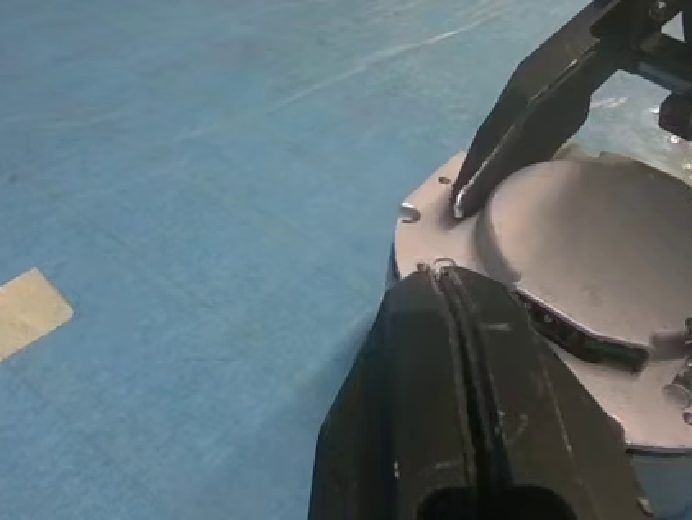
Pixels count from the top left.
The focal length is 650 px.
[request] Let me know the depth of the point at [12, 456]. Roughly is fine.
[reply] 0.14 metres
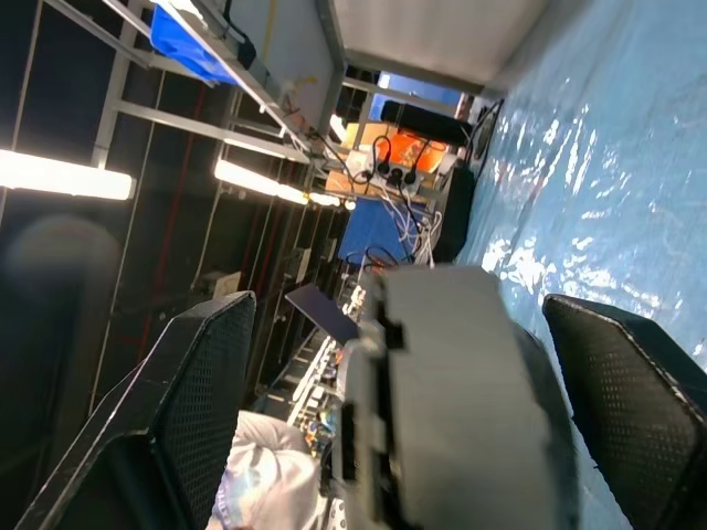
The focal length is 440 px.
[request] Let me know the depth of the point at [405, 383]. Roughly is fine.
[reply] 0.08 metres
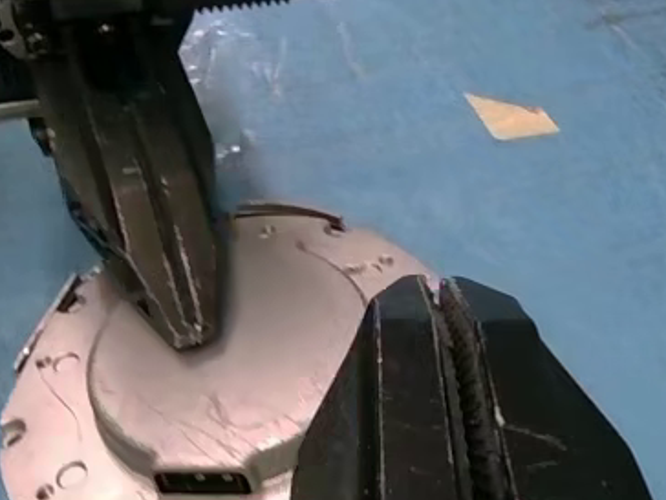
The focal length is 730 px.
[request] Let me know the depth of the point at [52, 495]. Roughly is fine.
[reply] 0.13 metres
